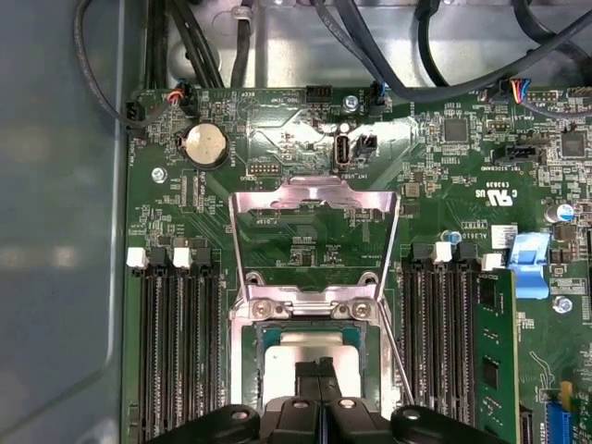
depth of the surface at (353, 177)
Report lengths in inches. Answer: 7.1 inches
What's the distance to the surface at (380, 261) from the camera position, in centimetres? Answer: 17.6 centimetres
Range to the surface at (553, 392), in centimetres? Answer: 17.2 centimetres
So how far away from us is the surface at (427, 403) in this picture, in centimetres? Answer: 16.9 centimetres
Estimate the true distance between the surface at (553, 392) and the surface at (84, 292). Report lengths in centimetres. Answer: 21.6 centimetres
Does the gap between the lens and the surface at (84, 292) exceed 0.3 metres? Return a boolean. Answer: False
